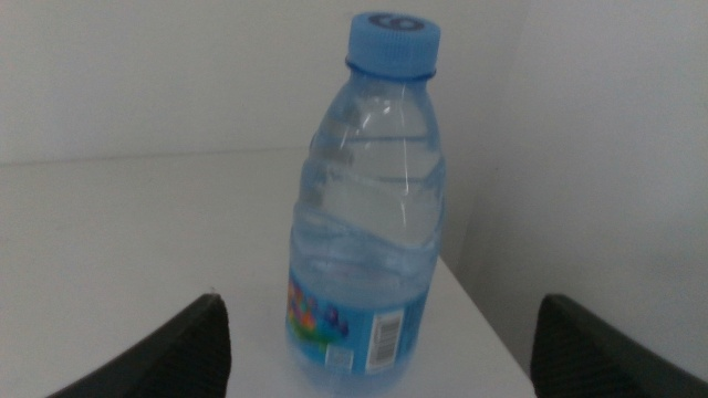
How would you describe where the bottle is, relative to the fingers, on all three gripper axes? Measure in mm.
left: 2 mm / up: 1 mm / forward: 71 mm
